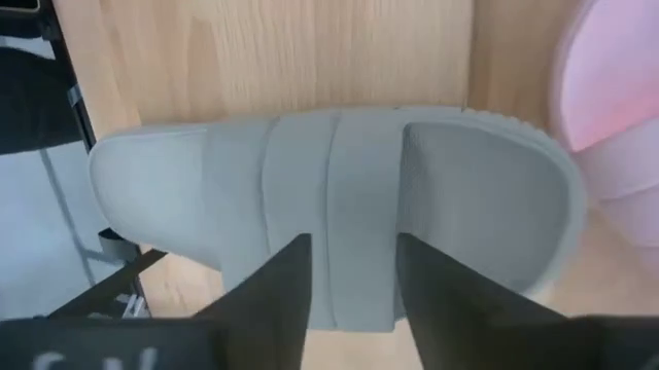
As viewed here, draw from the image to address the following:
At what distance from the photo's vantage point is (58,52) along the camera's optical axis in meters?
0.294

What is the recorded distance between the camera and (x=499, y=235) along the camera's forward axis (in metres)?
0.127

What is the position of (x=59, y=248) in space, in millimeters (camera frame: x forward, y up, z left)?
(2291, -418, 1853)

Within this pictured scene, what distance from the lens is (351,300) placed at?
139 millimetres

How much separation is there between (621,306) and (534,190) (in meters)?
0.142

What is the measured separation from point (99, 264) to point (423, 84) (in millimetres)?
2580

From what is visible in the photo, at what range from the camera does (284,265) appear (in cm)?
7.9

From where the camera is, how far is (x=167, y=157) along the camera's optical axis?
184 millimetres

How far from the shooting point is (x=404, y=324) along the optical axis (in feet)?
0.848

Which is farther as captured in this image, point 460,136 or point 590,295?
point 590,295

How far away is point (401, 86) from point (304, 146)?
0.187 ft

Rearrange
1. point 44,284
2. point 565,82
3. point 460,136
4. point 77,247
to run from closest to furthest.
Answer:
point 460,136, point 565,82, point 77,247, point 44,284

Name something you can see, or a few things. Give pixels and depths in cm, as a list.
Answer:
- broad strap (345,206): 12.6 cm

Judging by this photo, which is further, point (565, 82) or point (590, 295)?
point (590, 295)

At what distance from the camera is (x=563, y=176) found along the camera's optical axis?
0.356 feet

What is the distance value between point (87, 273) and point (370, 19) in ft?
9.108

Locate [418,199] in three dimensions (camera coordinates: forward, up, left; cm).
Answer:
(13.5, -0.5, -3.8)

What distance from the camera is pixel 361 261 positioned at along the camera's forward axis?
0.131 metres
